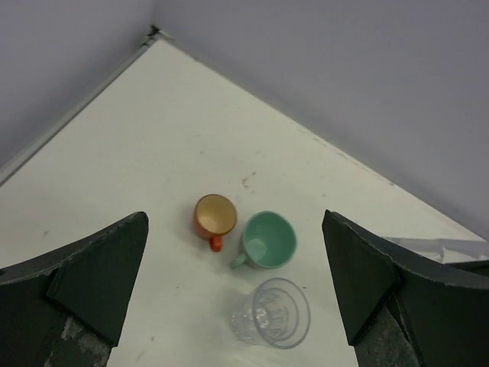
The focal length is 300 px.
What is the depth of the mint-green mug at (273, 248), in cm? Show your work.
Actual size ≈ 8.3 cm
Opposite edges: (242, 236), (292, 255)
Size in pixels = √((292 − 242)² + (255 − 236)²) = 53 px
Depth = focal length × actual size / size in pixels = 300 × 8.3 / 53 = 47.0 cm
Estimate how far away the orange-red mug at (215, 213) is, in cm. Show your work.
Actual size ≈ 6.7 cm
Opposite edges: (202, 237), (225, 198)
Size in pixels = √((225 − 202)² + (237 − 198)²) = 45 px
Depth = focal length × actual size / size in pixels = 300 × 6.7 / 45 = 44.7 cm
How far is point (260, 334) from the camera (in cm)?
34.2
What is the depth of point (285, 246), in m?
0.475
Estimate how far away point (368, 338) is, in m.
0.099
